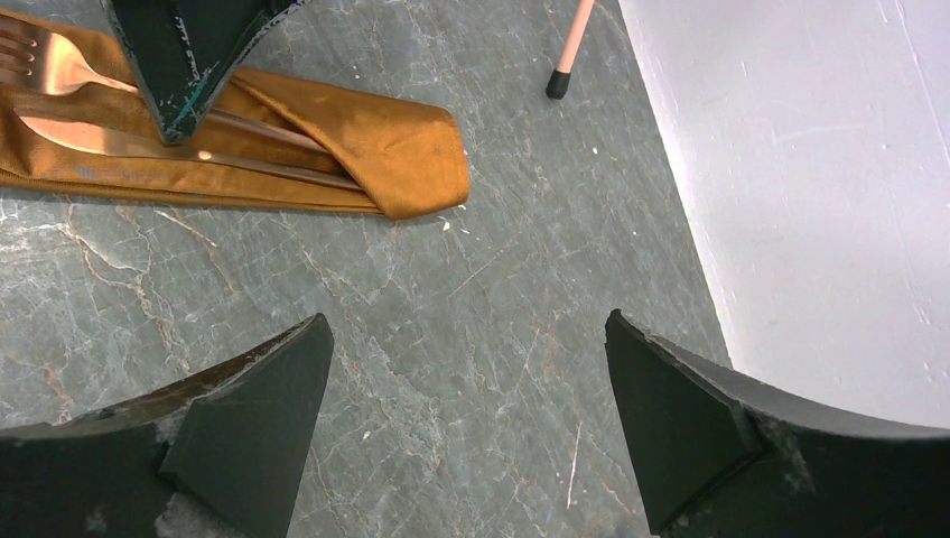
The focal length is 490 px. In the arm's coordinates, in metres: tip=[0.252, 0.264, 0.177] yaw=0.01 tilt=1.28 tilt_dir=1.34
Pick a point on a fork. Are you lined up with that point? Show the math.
Fork: pixel (47, 70)
Where the gripper would land, going straight down: (289, 369)
Offset right in the image ≈ -0.131 m
Offset up in the image ≈ 0.124 m
Image right, in the arm's axes = (cos(yaw), sin(yaw)) = (cos(0.01), sin(0.01)) = (1.000, 0.010)
Image up, in the arm's axes = (-sin(yaw), cos(yaw)) = (-0.010, 1.000)
Move = offset right · image right + offset up · image up = -0.131 · (1.000, 0.010) + 0.124 · (-0.010, 1.000) = (-0.132, 0.123) m
New position = tip + move = (0.252, 0.264) + (-0.132, 0.123) = (0.120, 0.387) m
Length of the move = √((-0.132)² + 0.123²) = 0.180 m
Lined up (within 0.02 m)? 0.180 ≥ 0.02, so no
